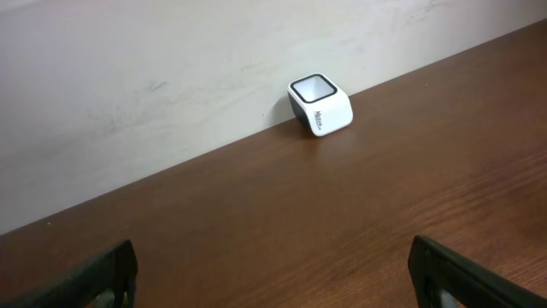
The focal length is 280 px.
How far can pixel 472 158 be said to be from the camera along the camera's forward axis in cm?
36.7

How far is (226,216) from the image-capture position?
415 millimetres

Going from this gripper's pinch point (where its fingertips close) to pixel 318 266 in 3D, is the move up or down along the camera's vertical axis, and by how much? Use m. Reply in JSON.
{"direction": "down", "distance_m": 0.086}

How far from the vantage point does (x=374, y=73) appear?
672 mm

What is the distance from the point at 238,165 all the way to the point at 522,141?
44.0cm

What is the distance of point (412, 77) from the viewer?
66.6 cm

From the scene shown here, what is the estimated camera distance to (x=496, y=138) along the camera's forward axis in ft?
1.276

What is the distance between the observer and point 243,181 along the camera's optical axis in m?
0.485

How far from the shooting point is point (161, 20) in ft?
1.681

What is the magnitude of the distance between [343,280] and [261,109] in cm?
43.5

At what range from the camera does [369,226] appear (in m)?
0.323

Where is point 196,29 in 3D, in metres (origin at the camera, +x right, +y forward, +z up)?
(-0.152, 0.534, 0.241)

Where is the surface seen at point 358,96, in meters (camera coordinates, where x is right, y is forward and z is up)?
(0.199, 0.659, 0.138)

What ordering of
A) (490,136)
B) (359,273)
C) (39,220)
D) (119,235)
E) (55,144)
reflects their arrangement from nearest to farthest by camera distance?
(359,273) → (490,136) → (119,235) → (55,144) → (39,220)

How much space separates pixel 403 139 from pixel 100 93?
1.846 ft

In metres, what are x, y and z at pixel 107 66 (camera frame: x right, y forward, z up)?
(-0.316, 0.518, 0.166)

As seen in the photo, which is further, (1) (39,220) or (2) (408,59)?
(2) (408,59)

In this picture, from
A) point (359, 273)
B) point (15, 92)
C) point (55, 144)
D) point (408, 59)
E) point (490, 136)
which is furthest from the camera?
point (408, 59)

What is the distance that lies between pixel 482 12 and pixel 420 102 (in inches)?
14.46

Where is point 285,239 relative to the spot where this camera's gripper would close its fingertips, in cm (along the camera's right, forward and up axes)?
(1.4, 24.7, -7.2)

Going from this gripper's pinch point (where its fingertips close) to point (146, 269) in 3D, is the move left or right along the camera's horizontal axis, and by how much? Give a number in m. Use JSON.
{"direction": "left", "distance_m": 0.170}

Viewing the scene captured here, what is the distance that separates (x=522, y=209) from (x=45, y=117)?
0.744 m

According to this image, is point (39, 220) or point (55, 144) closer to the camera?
point (55, 144)

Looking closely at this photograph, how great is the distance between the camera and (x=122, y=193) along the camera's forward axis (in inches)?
22.79

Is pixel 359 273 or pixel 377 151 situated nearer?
pixel 359 273

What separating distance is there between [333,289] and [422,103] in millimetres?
424

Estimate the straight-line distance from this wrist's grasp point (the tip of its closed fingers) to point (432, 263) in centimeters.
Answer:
4.9
